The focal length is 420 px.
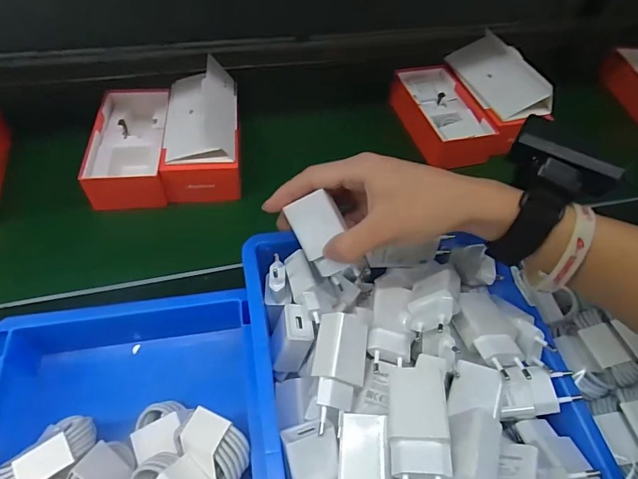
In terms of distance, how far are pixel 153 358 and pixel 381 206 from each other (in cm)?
26.1

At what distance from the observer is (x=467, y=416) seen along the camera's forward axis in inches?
10.56

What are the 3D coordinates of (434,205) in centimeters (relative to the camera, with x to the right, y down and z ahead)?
(7.9, -2.4, 28.9)

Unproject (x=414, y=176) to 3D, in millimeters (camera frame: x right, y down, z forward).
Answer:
(66, -44, 292)

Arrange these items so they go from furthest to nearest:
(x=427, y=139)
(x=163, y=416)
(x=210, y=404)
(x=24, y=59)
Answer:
(x=24, y=59)
(x=427, y=139)
(x=210, y=404)
(x=163, y=416)

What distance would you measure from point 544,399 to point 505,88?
45.3 centimetres

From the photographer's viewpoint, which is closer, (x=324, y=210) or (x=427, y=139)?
(x=324, y=210)

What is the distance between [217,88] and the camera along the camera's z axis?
0.537 metres

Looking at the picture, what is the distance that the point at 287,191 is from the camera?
0.317 meters

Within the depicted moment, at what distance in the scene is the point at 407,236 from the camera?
0.291m

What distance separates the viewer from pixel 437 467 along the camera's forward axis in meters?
0.243

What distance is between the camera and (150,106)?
620 mm

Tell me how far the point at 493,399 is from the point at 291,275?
0.182 meters

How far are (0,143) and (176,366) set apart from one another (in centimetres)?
39.6

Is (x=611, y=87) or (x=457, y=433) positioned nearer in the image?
(x=457, y=433)

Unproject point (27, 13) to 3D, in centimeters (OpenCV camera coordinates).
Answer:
(-78.8, -61.1, 113.9)

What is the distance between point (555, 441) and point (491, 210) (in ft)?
0.610

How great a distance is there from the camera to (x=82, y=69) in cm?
69.0

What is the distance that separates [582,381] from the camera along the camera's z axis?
0.349m

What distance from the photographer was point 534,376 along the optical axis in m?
0.319

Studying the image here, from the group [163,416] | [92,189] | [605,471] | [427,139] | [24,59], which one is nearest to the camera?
[605,471]

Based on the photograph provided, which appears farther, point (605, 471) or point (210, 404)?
point (210, 404)

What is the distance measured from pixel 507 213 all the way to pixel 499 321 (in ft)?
0.344
